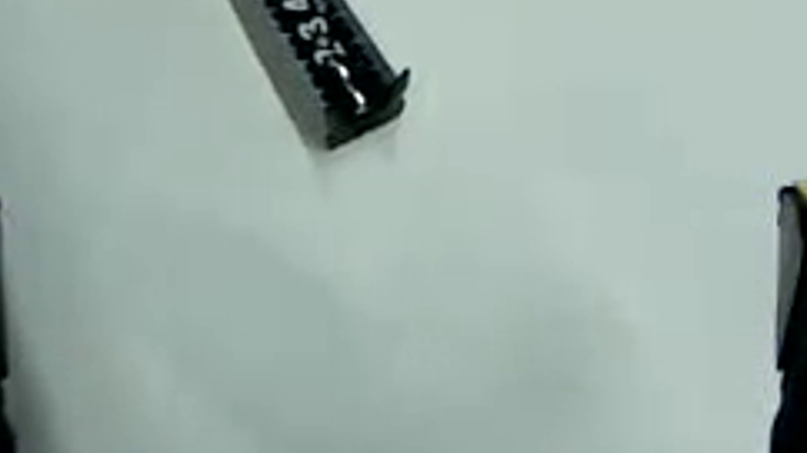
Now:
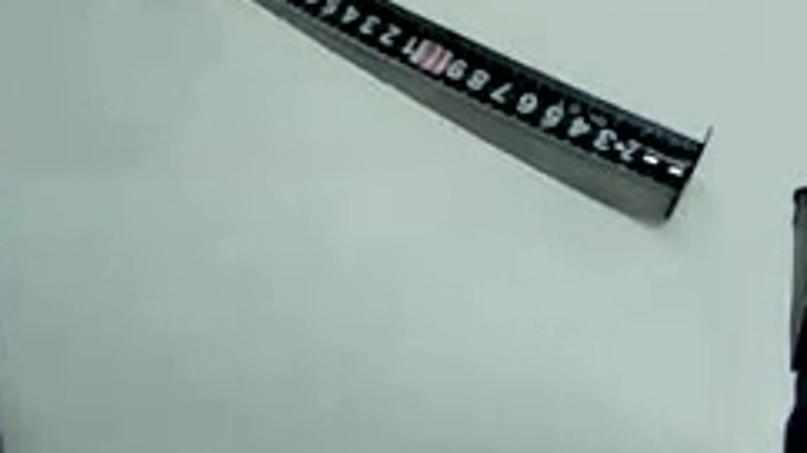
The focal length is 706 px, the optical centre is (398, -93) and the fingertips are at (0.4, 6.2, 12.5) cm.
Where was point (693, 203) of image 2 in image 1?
[372, 152]
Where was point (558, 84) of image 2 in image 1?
out of view
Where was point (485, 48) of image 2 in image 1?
out of view
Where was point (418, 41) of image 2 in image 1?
out of view
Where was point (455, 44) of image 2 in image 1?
out of view
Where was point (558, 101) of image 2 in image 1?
out of view
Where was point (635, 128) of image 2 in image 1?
[348, 30]
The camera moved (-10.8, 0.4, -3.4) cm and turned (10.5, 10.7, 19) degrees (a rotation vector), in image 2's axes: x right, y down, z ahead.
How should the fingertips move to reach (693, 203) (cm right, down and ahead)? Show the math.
In image 1: (372, 152)
Lens distortion: too large to triangulate
Depth: about 20.2 cm
Right of the camera: about 9.7 cm
Down from the camera: about 9.7 cm
From the fingertips = (right, down, depth) - fingertips = (9.7, 9.7, 20.2) - (0.4, 6.2, 12.5) = (9.3, 3.5, 7.7) cm
If I closed now, would that point be between the fingertips? no
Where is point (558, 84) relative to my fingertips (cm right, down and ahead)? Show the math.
In image 1: out of view, so can't triangulate
Depth: about 23.2 cm
Right of the camera: about 5.5 cm
Down from the camera: about 6.1 cm
From the fingertips = (right, down, depth) - fingertips = (5.5, 6.1, 23.2) - (0.4, 6.2, 12.5) = (5.1, -0.1, 10.7) cm
If I closed now, would that point be between the fingertips? no
